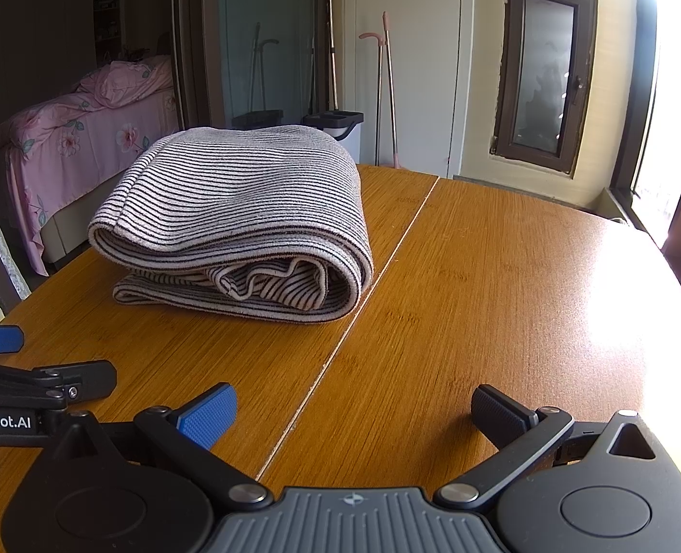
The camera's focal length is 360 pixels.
Prompt: Pick the nearer of the spot at (572,265) and the spot at (408,60).
Response: The spot at (572,265)

Prompt: Pick the nearer of the spot at (365,15) and the spot at (632,213).
Response: The spot at (632,213)

Prompt: Pick the nearer of the spot at (295,147) and the spot at (303,25).
Response: The spot at (295,147)

Prompt: How far is the spot at (171,83) from me, looking through this camera in meters? No need to be exact.
Response: 1.4 m

